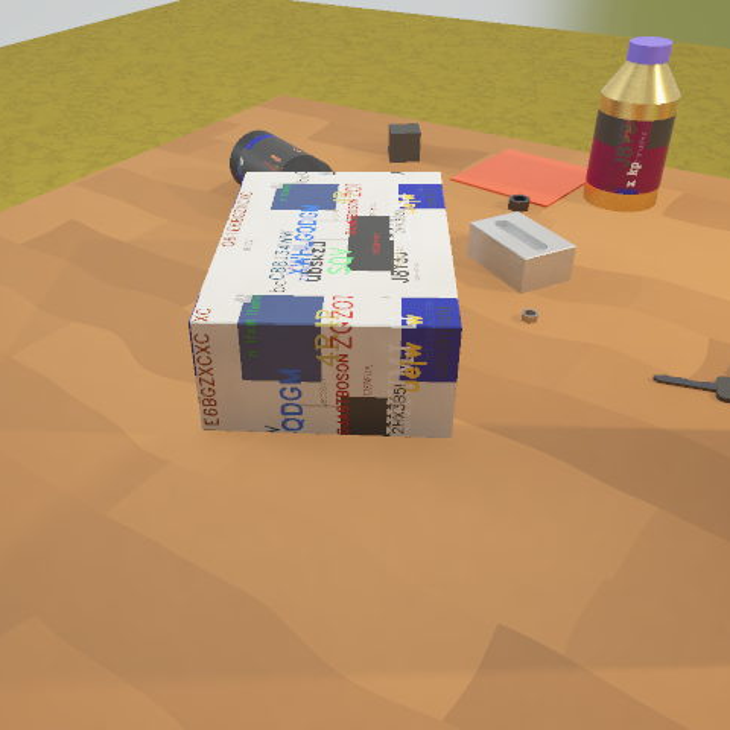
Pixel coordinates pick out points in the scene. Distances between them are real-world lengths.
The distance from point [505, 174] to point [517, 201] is 76 mm.
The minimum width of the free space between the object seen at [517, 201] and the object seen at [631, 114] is 50 mm.
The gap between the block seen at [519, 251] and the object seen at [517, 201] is 57 mm.
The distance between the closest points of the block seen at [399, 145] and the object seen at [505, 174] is 48 mm.
